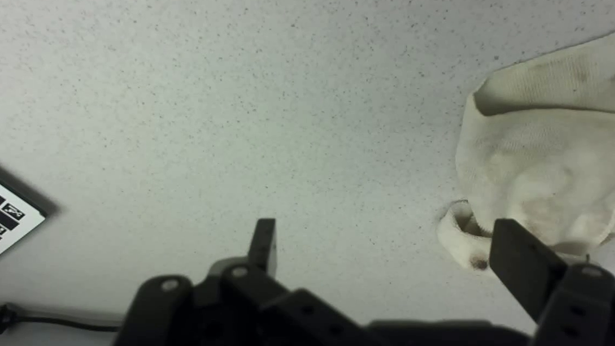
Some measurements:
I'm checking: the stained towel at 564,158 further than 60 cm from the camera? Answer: Nope
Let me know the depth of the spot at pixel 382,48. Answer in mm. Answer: 279 mm
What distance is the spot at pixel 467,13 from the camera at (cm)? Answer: 25.5 cm
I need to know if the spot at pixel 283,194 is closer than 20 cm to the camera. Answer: Nope
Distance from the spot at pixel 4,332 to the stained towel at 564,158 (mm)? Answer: 837 mm
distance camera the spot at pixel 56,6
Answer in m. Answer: 0.298 m
